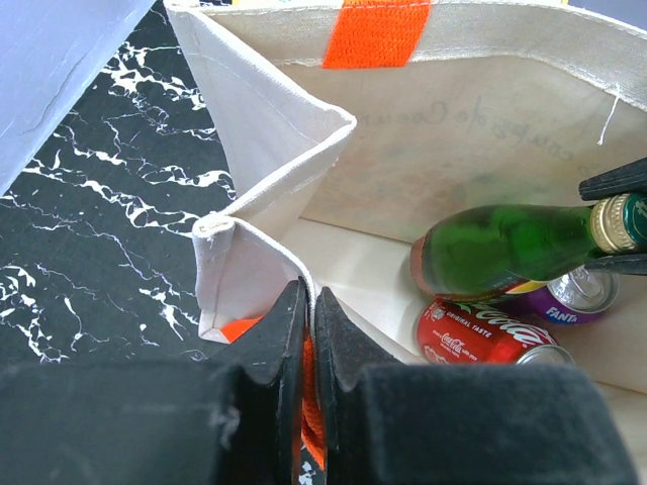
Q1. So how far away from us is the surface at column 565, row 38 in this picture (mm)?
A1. About 174 millimeters.

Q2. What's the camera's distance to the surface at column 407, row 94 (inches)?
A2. About 8.2 inches.

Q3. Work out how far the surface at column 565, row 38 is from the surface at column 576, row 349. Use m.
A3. About 0.218 meters.

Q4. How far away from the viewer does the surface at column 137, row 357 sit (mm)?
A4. About 352 millimeters.

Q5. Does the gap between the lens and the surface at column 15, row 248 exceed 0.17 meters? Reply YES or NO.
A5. YES.

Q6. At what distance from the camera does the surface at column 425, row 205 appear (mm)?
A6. About 327 millimeters.

